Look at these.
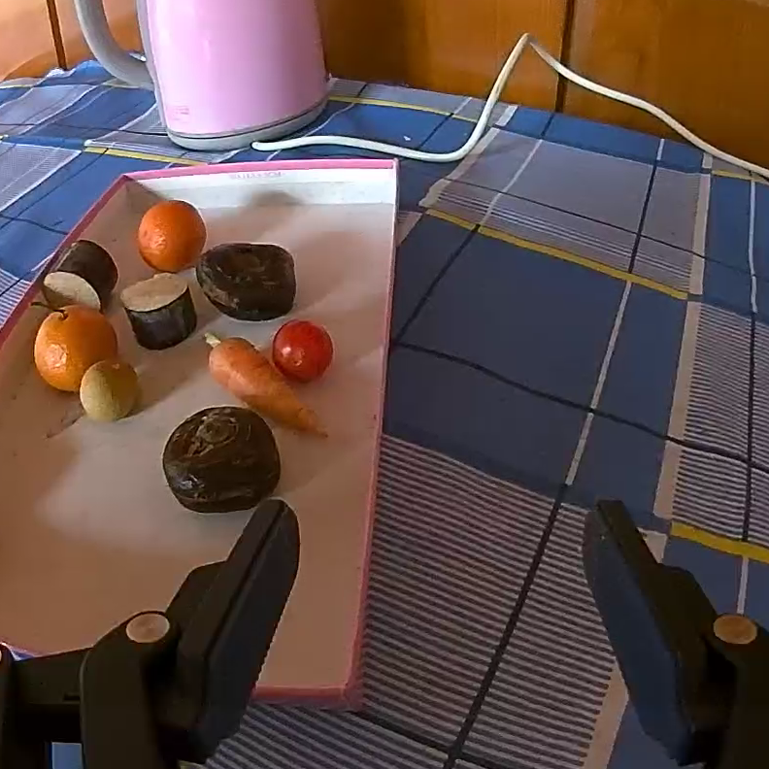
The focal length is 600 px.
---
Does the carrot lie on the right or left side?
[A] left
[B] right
A
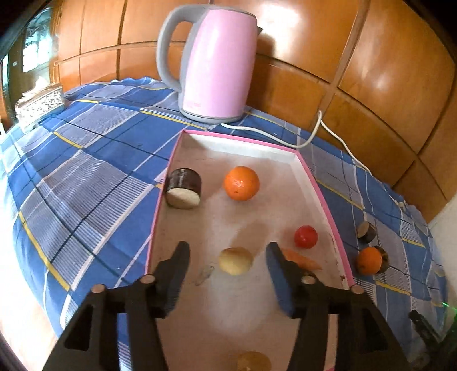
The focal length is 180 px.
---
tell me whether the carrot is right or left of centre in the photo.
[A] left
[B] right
B
